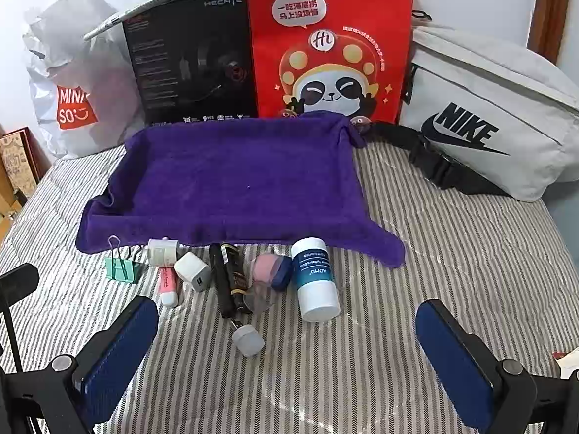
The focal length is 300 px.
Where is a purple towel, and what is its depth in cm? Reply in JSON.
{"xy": [280, 181], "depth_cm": 39.9}
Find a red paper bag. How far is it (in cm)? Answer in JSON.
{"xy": [329, 25], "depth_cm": 36.4}
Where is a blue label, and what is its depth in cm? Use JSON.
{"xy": [312, 265], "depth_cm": 27.4}
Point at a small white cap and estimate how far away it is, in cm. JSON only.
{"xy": [247, 338], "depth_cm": 24.0}
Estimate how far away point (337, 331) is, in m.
0.26
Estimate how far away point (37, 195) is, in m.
0.42
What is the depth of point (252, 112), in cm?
48.8
